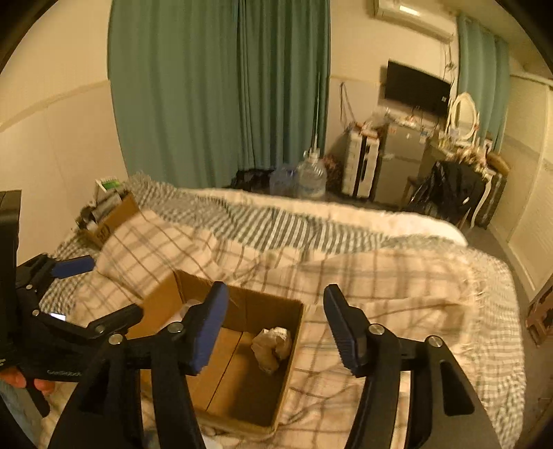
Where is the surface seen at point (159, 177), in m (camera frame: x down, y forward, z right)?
(-0.324, 1.112, -0.701)

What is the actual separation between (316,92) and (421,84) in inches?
44.70

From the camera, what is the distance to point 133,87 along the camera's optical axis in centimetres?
70.2

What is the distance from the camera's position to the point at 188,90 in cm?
115.1

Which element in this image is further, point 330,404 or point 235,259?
point 235,259

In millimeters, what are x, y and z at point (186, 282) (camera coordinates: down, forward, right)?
(83, 318, -145)

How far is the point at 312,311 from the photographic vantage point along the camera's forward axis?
35.6cm

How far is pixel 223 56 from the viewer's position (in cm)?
142.4

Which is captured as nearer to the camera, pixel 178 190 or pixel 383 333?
pixel 383 333

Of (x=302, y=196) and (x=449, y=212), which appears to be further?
(x=302, y=196)

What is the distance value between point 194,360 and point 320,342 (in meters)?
0.299

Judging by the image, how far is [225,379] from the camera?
0.844ft

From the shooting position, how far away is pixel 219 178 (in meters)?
1.917

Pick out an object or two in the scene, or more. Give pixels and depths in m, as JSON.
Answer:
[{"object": "box", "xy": [241, 386], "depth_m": 0.249}]

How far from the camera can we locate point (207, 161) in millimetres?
1656

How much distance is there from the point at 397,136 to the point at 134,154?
1.945 m

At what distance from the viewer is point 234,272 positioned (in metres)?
0.421

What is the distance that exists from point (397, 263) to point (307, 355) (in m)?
0.232
